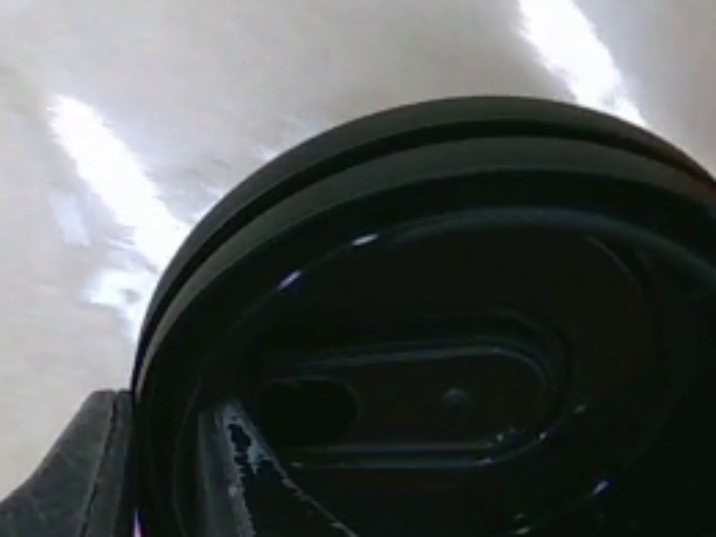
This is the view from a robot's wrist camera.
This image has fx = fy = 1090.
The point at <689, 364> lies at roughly 6 in from the camera.
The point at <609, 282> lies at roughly 6 in from the camera.
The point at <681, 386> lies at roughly 6 in from the camera.
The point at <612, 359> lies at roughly 6 in from the camera.
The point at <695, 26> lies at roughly 9 in from the camera.
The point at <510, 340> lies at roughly 6 in from the camera.
